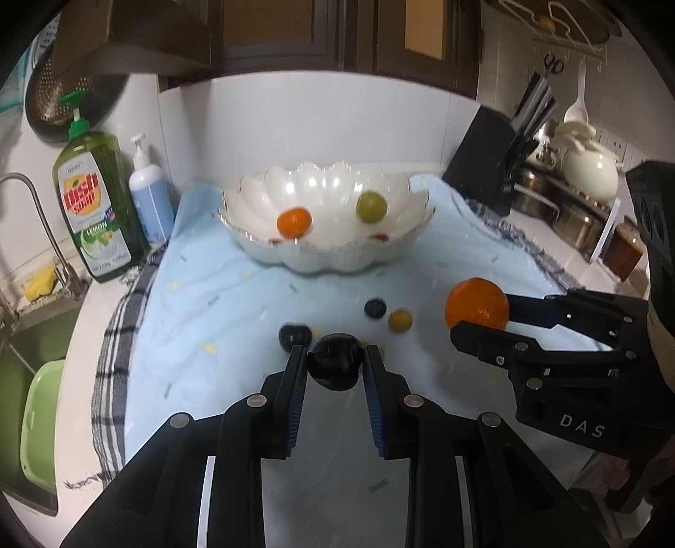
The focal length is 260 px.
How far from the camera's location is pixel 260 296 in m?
0.272

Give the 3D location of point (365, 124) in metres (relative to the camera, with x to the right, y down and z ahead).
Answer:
(0.062, -0.318, 0.435)

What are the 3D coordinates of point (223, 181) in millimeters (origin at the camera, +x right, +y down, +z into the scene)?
(-195, -186, 402)

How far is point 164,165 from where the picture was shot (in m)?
0.331

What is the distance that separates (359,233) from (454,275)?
145 mm

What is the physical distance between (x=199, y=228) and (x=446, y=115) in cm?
58.5

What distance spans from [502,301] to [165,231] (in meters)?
0.434

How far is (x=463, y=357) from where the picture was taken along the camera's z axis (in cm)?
21.7

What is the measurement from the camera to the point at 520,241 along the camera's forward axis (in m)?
0.399

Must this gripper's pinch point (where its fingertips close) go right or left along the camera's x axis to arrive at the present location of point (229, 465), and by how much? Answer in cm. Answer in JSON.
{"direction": "left", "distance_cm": 2.5}

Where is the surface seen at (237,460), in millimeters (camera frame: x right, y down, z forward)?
(-24, 43, 50)

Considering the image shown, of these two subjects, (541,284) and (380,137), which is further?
(380,137)

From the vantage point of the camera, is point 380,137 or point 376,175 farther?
point 380,137

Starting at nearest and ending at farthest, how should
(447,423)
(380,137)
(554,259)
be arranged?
(447,423) < (554,259) < (380,137)

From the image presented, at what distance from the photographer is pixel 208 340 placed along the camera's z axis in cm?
22.4

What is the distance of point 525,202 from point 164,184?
0.765 meters

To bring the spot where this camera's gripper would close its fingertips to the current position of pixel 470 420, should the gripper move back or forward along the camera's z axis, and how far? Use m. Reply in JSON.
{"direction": "back", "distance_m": 0.063}

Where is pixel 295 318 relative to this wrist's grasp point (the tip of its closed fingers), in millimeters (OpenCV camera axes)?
(-38, -3, 121)

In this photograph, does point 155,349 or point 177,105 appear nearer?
point 155,349

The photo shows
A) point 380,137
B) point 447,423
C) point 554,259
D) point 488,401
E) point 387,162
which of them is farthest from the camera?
point 387,162

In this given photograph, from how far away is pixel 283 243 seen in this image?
23.2 cm

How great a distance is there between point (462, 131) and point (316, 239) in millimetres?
515

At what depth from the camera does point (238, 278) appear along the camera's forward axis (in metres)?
0.292

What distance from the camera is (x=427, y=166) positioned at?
0.549m

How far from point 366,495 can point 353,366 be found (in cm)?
10.6

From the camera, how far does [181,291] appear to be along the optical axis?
27.2cm

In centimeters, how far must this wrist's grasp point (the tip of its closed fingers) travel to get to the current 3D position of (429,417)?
7.0
